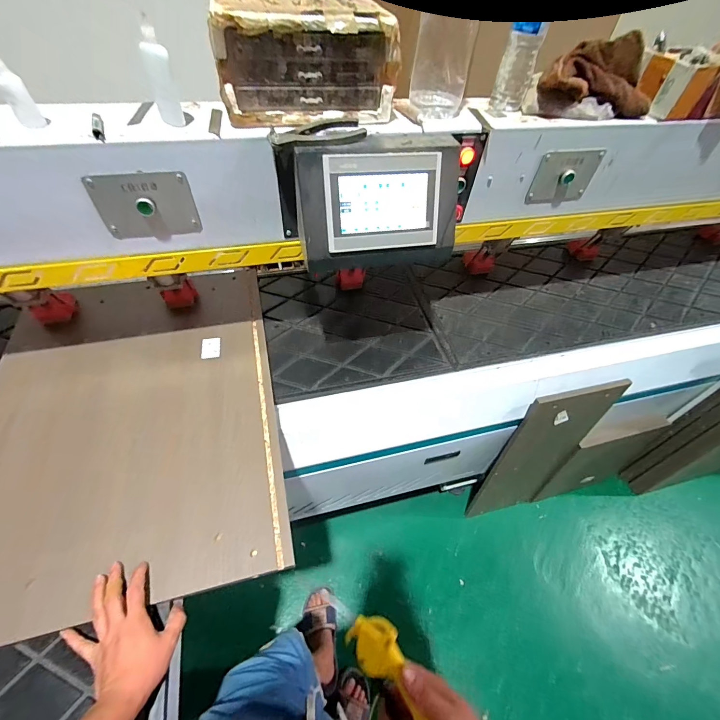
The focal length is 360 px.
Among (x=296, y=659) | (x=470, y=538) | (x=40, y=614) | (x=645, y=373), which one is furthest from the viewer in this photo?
(x=470, y=538)

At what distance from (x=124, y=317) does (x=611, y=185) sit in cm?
127.3

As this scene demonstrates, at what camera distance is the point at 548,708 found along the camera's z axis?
1.18 m

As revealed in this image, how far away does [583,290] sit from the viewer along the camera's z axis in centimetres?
111.1

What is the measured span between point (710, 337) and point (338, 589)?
4.777 ft

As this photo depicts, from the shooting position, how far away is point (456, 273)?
116.1cm

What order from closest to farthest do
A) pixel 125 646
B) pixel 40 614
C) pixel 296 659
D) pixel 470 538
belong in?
pixel 125 646
pixel 40 614
pixel 296 659
pixel 470 538

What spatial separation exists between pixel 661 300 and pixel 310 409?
111.4 cm

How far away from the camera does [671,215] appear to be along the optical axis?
948 mm

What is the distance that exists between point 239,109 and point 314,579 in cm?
142.9

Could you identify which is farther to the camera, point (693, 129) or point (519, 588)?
point (519, 588)

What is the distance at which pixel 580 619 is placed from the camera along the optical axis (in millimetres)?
1326

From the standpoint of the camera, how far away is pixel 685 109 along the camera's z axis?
2.348ft

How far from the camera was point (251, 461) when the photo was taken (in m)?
0.69

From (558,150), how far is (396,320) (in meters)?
0.51

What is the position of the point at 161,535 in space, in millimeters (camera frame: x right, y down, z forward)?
(-340, 301, 615)

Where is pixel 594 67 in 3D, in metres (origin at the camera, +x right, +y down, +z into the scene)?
(0.441, -0.550, 0.676)

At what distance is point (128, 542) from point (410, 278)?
91.9cm

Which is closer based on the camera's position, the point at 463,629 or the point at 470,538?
the point at 463,629

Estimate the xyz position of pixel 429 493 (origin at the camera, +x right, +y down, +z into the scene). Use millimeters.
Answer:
(292, 563, 1515)

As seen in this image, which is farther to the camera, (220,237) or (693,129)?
(693,129)

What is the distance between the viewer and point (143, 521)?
62.9cm

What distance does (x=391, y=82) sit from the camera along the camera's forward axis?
1.935ft
